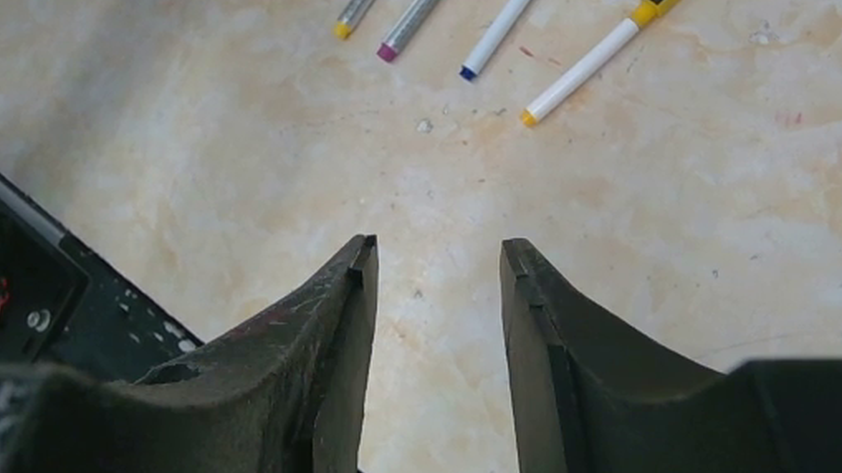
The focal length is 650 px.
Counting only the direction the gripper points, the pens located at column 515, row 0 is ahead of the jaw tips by 20.7 cm.
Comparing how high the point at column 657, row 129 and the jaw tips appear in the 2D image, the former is higher.
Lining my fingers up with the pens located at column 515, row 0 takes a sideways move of 3.6 cm right.
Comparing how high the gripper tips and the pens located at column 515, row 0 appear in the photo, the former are lower.
